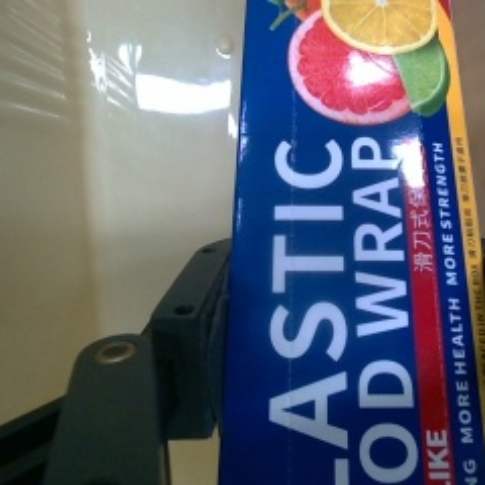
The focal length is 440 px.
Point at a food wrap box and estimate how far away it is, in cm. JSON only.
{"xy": [360, 405], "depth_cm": 8.2}
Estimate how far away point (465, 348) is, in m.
0.085
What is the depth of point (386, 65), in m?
0.102
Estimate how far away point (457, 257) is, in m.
0.090
